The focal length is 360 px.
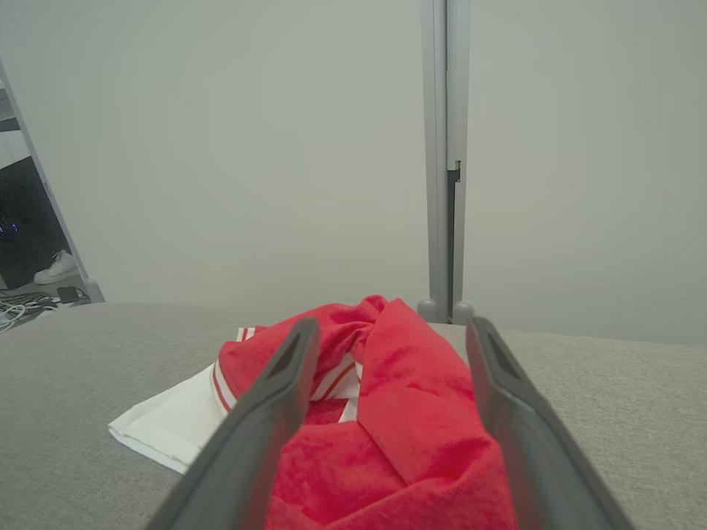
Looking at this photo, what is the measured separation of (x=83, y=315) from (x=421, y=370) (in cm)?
53.2

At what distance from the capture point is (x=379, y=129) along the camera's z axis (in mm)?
634

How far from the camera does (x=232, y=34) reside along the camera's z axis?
0.669 metres

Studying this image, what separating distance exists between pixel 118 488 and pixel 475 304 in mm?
602

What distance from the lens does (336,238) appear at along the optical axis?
0.742m

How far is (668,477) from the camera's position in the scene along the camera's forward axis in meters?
0.178

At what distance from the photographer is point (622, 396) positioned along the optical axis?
0.809 feet

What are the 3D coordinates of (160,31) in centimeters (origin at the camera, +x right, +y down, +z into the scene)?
(-34.9, -42.4, 71.5)

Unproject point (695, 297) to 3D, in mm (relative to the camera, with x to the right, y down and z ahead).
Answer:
(549, 50, 525)

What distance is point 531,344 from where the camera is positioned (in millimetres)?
333

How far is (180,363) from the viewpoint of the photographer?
356 millimetres

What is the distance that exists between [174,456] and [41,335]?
14.21 inches

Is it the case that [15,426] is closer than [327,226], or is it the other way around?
[15,426]

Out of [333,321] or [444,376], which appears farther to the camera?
[333,321]

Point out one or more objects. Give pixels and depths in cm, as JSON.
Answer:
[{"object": "dark computer case", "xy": [26, 221], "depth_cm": 171.6}]

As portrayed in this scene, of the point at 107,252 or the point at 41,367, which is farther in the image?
the point at 107,252

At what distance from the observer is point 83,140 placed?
0.884m

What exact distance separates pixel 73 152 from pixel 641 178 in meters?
1.155
